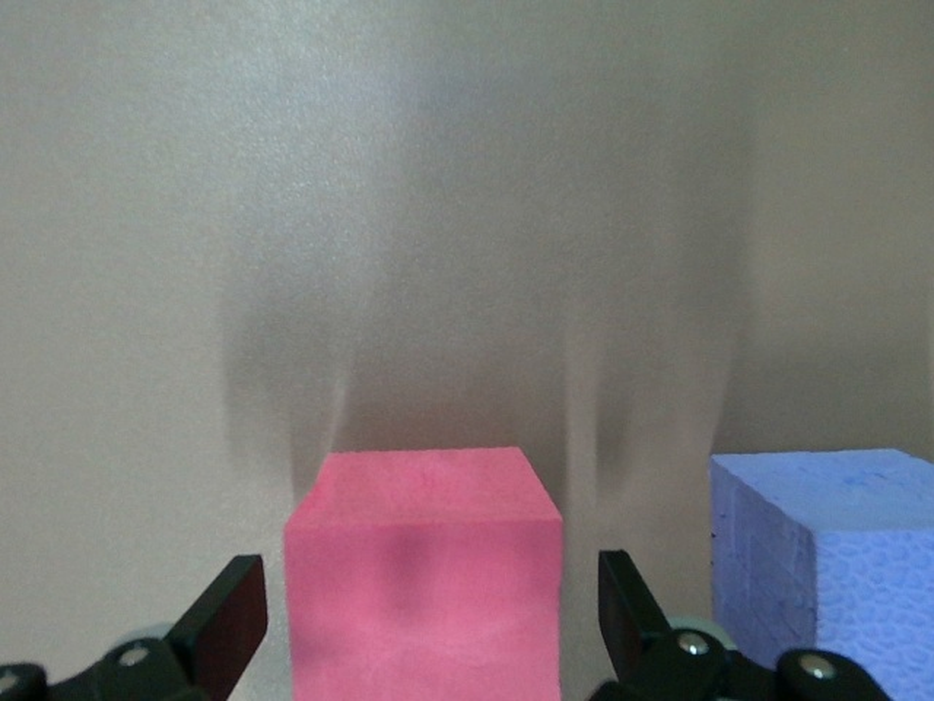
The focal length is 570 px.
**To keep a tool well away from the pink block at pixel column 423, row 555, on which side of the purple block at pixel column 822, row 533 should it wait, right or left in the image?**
right

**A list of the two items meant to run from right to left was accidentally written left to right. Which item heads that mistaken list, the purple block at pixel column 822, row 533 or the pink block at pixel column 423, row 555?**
the pink block

